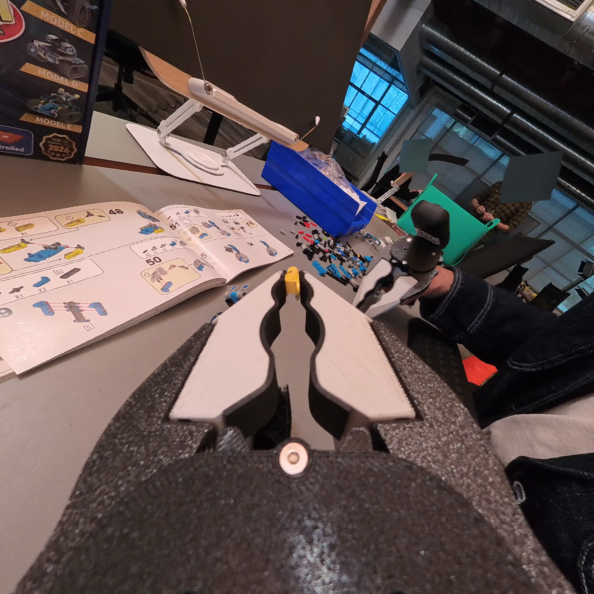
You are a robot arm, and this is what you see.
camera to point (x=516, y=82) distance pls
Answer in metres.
3.791 m
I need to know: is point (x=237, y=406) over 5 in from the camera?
No
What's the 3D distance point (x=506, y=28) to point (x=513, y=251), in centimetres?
463.8 cm
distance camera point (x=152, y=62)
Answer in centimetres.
28.5 cm
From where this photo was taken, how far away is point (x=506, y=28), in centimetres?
338.3 cm
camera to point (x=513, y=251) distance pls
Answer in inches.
39.7 in
